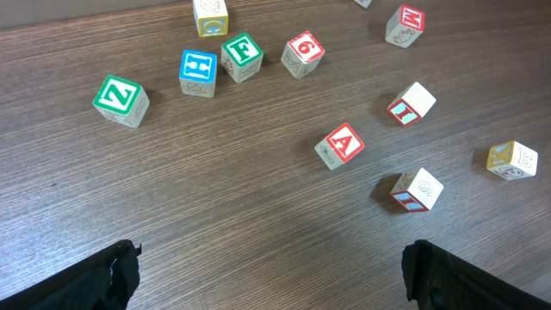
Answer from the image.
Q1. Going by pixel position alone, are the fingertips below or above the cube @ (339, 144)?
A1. below

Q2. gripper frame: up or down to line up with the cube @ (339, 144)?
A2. down

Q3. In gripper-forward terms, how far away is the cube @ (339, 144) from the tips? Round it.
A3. 16 cm

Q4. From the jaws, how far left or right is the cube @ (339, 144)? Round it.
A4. 6 cm to the right

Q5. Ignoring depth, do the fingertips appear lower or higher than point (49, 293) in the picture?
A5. higher

